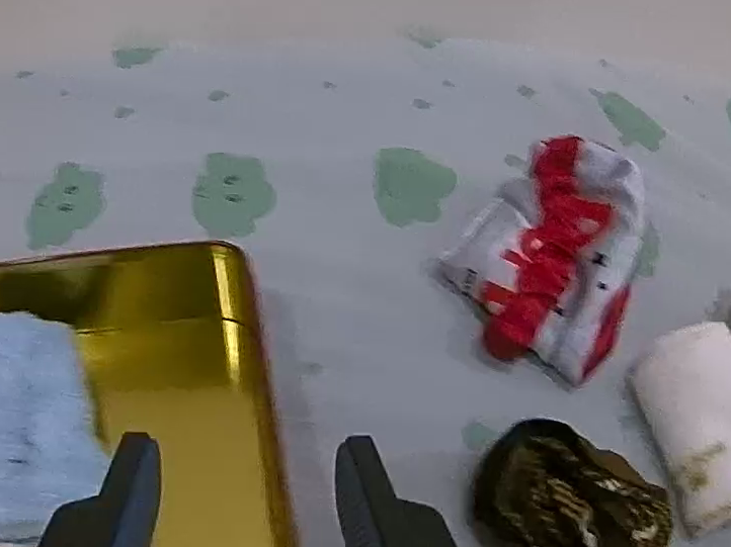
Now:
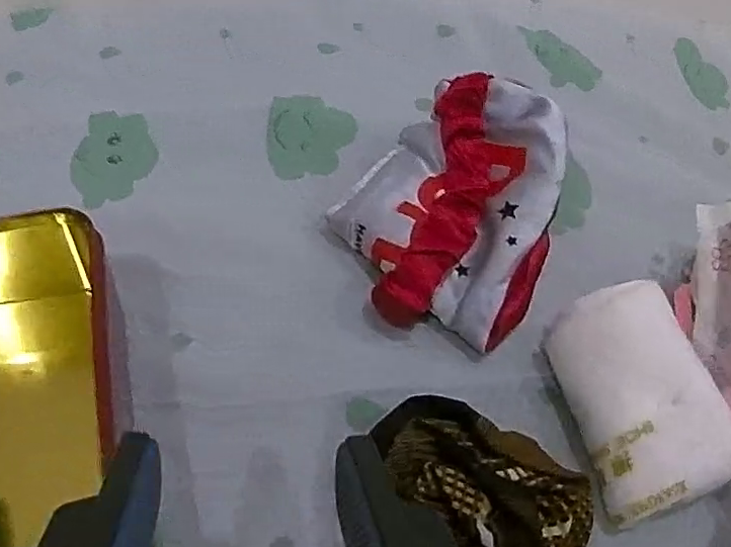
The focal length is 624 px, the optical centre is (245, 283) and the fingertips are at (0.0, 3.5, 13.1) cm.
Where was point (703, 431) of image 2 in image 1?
out of view
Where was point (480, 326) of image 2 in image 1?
[574, 360]
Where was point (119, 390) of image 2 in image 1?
[277, 408]
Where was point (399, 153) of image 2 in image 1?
[499, 205]
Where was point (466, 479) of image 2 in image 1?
[572, 489]
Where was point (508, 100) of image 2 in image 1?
[596, 161]
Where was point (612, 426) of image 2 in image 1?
[688, 447]
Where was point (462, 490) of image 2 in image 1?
[569, 498]
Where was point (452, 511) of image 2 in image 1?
[559, 515]
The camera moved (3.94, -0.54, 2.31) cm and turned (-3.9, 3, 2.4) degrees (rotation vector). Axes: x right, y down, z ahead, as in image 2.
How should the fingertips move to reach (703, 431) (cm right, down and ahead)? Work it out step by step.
Match in image 1: out of view, so can't triangulate
Depth ≈ 16.2 cm
Right of the camera ≈ 15.2 cm
Down from the camera ≈ 4.9 cm
From the fingertips = (right, down, depth) − fingertips = (15.2, 4.9, 16.2) − (0.0, 3.5, 13.1) = (15.2, 1.4, 3.1) cm
If I closed now, would that point be between the fingertips? no
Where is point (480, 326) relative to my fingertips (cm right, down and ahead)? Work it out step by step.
Match in image 1: (574, 360)
Lens distortion: too large to triangulate
Depth ≈ 21.4 cm
Right of the camera ≈ 8.5 cm
Down from the camera ≈ 1.5 cm
From the fingertips = (right, down, depth) − fingertips = (8.5, 1.5, 21.4) − (0.0, 3.5, 13.1) = (8.5, -2.0, 8.3) cm
If I closed now, would that point be between the fingertips? no
